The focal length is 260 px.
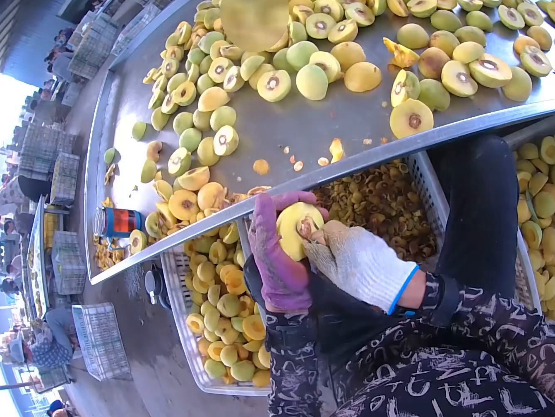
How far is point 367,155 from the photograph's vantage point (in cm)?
31.9

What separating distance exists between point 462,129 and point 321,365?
385 mm

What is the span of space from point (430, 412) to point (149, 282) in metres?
0.843

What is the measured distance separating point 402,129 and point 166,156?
21.60 inches

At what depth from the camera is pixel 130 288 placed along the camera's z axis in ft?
3.981

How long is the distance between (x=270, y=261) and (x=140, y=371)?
1.509 meters

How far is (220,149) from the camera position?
47.7cm

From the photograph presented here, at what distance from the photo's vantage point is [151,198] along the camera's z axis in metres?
0.631

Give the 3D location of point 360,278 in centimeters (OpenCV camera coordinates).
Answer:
(8.2, 7.0, 23.8)

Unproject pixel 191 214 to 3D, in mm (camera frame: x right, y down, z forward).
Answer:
(-179, 10, 506)

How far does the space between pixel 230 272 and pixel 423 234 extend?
0.535 metres

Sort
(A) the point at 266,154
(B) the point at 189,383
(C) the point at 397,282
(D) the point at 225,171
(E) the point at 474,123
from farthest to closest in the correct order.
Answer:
(B) the point at 189,383 → (D) the point at 225,171 → (A) the point at 266,154 → (E) the point at 474,123 → (C) the point at 397,282

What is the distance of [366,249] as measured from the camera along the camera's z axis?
0.815 ft

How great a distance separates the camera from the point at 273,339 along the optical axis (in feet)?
0.953

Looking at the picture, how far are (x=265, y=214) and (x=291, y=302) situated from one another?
105 mm

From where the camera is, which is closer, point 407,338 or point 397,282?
point 397,282

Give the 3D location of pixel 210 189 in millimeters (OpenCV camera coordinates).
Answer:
(-127, -37, 472)

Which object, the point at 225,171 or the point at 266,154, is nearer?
the point at 266,154

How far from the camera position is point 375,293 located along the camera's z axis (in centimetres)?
23.0

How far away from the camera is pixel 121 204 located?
689 mm

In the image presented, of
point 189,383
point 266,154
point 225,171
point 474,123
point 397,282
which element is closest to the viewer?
point 397,282

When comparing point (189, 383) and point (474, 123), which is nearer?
point (474, 123)

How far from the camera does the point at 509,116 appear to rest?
0.223m
